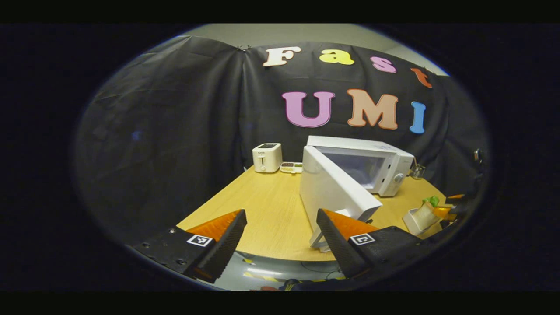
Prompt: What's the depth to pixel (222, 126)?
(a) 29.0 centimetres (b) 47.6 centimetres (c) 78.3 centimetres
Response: c

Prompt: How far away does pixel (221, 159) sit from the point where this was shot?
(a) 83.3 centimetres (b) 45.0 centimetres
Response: a

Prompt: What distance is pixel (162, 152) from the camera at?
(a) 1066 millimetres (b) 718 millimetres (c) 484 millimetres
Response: c

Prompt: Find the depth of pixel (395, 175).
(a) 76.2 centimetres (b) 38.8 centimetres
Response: b

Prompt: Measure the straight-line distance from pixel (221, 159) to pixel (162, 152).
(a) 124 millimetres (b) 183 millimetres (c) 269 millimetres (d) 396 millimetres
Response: d

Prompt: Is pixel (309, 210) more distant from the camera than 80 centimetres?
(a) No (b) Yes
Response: a

